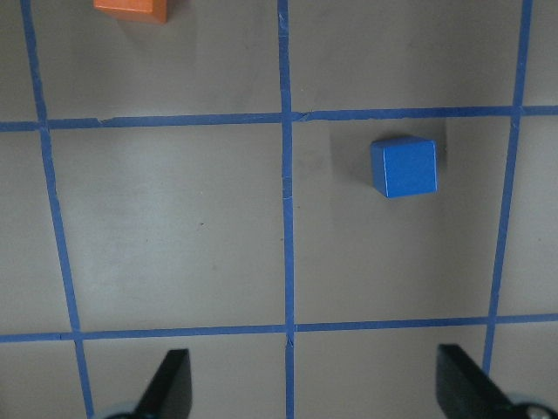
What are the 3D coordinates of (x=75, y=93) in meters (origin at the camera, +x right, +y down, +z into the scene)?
(-0.203, -0.115, 0.401)

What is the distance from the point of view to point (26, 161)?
0.42 metres

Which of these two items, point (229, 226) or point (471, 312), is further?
point (471, 312)

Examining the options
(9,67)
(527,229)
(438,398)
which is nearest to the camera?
(438,398)

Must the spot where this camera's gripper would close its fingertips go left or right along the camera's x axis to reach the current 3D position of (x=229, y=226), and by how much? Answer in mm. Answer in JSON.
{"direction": "left", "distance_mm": 67}

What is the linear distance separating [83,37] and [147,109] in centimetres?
8.8

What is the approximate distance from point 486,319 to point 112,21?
1.691ft

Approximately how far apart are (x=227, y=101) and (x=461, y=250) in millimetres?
303

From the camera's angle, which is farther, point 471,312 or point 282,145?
point 471,312

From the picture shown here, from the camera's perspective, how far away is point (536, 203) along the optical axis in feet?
1.46

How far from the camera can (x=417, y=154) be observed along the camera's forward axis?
1.231ft

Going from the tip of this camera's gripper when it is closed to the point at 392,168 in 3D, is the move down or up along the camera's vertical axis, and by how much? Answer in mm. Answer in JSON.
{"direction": "up", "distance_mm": 95}

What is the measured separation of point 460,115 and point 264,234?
239 mm

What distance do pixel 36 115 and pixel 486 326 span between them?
0.55 meters

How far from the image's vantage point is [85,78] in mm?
398

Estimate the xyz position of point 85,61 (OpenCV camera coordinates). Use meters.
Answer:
(-0.191, -0.144, 0.394)

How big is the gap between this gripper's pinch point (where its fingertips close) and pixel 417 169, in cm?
26.4

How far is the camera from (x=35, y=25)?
0.38 meters

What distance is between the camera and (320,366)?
0.49 metres

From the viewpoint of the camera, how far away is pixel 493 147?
42.7cm

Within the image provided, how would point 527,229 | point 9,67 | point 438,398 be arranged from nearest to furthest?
point 438,398
point 9,67
point 527,229

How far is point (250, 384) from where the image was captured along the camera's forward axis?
49.0 centimetres

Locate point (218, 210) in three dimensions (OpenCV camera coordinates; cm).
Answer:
(-6.7, 0.1, 43.5)

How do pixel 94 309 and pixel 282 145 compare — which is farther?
pixel 94 309

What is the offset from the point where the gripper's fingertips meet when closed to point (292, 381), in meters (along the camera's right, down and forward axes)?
(0.002, 0.150, 0.330)

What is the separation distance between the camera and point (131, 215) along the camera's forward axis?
0.43 meters

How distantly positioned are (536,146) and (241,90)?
316mm
